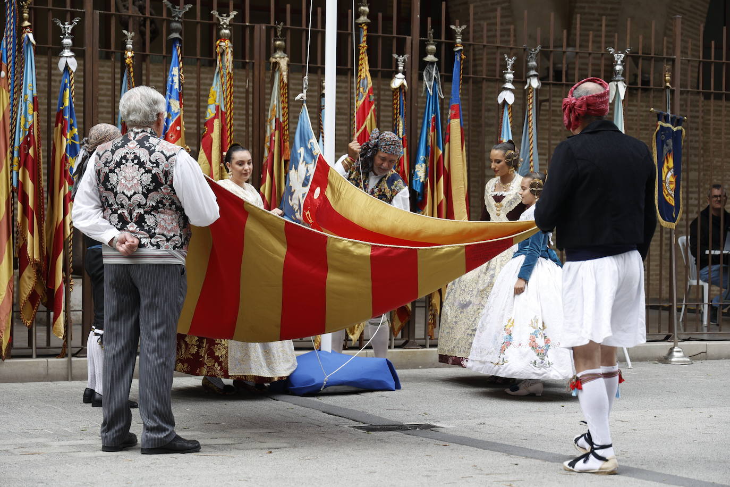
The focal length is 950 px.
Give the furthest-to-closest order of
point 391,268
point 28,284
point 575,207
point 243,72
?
point 243,72 > point 28,284 > point 391,268 > point 575,207

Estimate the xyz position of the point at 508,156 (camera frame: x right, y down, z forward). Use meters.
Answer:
(1.05, -0.64, 6.92)

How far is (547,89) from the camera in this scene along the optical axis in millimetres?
13055

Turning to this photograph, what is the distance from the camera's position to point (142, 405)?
4.49 metres

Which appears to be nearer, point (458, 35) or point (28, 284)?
point (28, 284)

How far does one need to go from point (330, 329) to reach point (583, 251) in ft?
5.11

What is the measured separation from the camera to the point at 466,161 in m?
8.27

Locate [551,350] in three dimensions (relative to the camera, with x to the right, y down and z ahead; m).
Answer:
(1.25, 0.71, 6.34)

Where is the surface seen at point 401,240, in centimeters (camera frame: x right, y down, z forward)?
(22, -2, 580)

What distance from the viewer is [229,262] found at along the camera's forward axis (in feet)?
16.5

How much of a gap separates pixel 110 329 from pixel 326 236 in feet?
4.09

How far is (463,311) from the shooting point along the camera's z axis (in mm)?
7039

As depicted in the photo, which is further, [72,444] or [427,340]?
[427,340]

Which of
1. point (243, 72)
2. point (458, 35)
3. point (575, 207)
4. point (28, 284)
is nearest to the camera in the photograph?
point (575, 207)

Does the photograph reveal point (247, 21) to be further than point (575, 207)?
Yes

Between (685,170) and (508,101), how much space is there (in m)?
6.93

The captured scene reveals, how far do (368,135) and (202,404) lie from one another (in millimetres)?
2801

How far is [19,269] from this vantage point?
6906 mm

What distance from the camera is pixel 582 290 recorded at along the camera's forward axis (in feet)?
14.1

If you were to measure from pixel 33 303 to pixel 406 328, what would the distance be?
10.1 feet

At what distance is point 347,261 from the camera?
5125mm

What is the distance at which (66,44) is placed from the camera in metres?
6.98

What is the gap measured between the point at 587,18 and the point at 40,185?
320 inches
